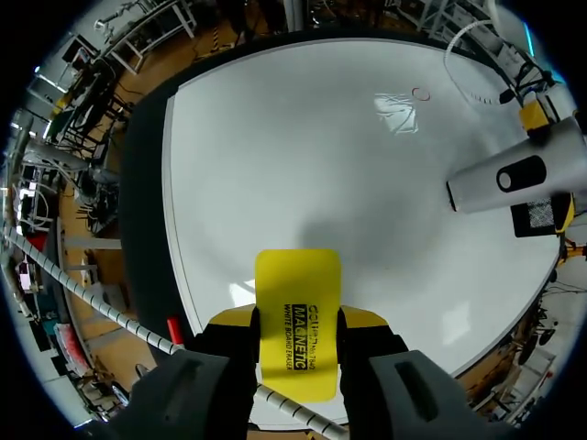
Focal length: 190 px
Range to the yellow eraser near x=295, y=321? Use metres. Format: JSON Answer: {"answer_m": 0.095}
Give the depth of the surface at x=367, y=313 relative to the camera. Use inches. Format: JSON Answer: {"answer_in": 3.5}
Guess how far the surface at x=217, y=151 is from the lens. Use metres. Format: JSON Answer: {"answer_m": 0.207}
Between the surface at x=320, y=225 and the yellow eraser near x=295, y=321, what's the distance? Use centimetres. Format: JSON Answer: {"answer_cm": 10.8}
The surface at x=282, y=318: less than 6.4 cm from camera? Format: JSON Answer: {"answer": false}
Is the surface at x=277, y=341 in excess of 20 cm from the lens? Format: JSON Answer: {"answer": false}
